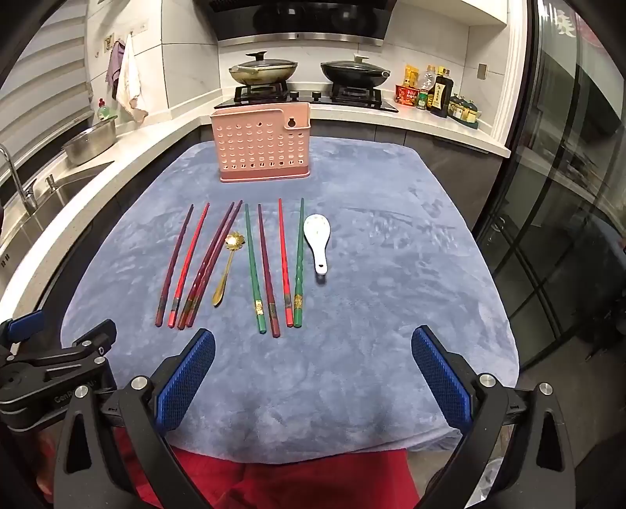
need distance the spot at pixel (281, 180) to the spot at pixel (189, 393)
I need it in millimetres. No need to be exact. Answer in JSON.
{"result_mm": 438}

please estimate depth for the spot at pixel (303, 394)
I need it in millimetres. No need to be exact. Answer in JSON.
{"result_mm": 205}

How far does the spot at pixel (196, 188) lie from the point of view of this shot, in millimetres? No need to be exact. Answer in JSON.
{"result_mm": 447}

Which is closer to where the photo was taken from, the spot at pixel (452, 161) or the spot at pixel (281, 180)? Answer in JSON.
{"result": "spot at pixel (281, 180)"}

